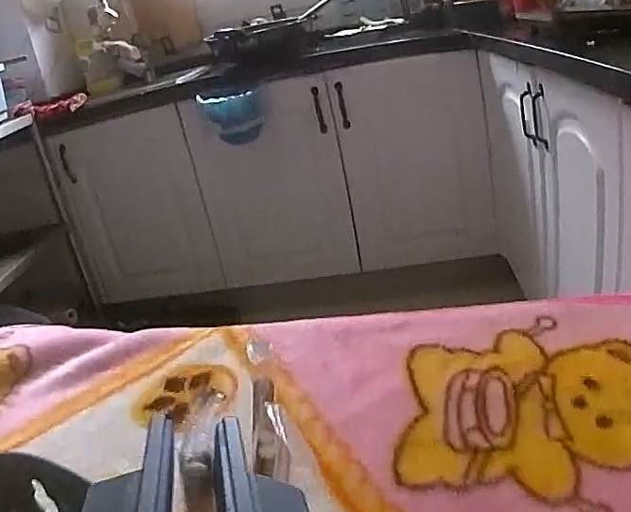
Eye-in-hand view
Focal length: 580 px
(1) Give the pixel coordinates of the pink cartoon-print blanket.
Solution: (527, 429)
